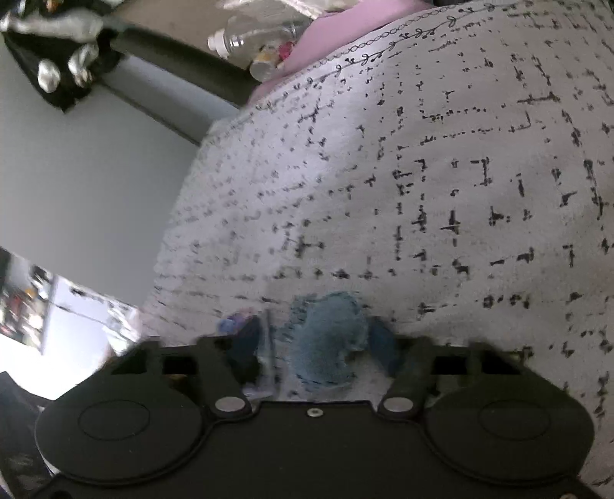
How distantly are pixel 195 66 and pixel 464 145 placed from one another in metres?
0.584

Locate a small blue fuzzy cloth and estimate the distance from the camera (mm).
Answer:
(325, 342), 154 mm

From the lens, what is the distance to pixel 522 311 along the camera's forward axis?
0.315 feet

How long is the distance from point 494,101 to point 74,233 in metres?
1.421

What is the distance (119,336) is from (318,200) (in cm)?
154.2

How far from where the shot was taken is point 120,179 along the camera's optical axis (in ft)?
3.599

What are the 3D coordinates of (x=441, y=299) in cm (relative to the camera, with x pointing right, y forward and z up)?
(6.0, 12.6, -2.2)

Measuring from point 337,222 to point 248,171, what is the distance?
0.168 metres

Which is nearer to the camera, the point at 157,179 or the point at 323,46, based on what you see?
the point at 323,46

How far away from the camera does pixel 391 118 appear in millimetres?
195

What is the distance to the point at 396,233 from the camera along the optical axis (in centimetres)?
16.1

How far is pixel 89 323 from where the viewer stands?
5.896 ft

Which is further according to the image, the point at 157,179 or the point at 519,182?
the point at 157,179

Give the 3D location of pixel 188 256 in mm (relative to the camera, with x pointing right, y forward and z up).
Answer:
(-172, 360, -4)

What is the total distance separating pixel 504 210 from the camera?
4.58 inches

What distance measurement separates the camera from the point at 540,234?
100 mm

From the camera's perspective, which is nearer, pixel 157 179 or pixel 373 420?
pixel 373 420

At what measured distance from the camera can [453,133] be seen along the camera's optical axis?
0.500 feet
